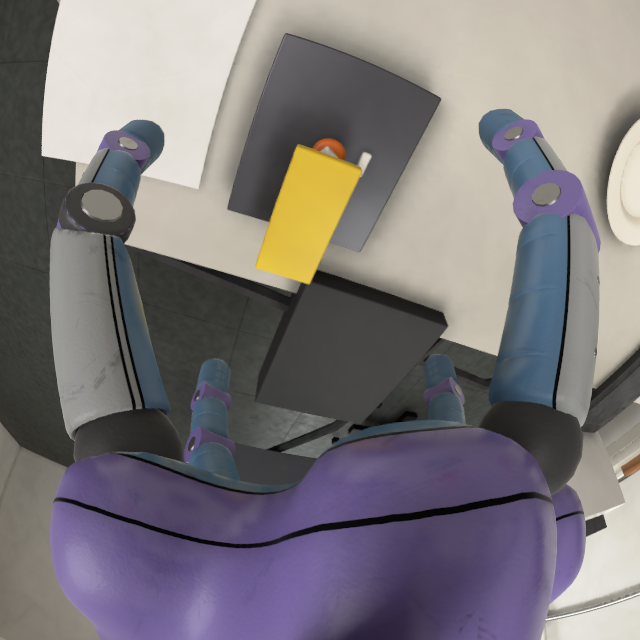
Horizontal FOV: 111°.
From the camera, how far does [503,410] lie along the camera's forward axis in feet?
0.175

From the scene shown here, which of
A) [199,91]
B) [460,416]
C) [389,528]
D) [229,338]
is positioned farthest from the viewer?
[229,338]

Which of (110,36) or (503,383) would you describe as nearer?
(503,383)

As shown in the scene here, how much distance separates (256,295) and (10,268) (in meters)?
1.787

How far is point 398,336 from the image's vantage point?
387mm

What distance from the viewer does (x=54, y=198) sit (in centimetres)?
98.9

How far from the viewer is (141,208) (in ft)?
0.973

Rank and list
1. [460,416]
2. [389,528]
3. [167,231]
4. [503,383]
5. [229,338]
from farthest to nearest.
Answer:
1. [229,338]
2. [167,231]
3. [460,416]
4. [503,383]
5. [389,528]

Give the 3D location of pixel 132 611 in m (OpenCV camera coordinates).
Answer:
(-0.027, 0.042, 0.029)

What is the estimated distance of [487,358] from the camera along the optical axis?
163.8 centimetres

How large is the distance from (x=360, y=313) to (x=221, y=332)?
4.093ft

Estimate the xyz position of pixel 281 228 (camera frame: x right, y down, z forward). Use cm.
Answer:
(-3.0, -7.1, 24.8)

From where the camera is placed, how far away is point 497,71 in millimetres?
203

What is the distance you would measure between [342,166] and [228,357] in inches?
59.62

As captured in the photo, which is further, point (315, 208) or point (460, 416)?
point (315, 208)

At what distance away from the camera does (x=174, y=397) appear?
6.202ft

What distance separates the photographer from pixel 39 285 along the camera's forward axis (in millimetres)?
1283

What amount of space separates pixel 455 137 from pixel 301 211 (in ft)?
0.528

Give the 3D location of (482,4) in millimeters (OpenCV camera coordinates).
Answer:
(136, -264, 161)

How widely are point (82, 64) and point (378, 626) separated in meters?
0.382

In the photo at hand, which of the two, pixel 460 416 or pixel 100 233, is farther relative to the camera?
pixel 460 416

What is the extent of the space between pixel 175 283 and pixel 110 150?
1340 millimetres

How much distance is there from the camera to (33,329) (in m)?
1.502
